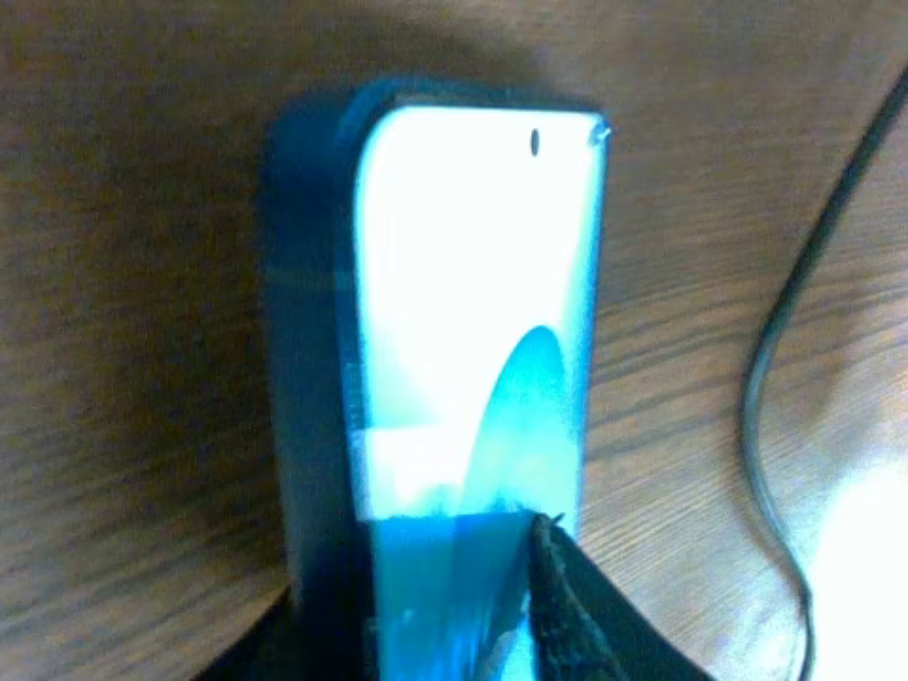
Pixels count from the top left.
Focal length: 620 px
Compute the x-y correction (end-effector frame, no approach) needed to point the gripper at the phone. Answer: left 0.2 cm, up 5.9 cm
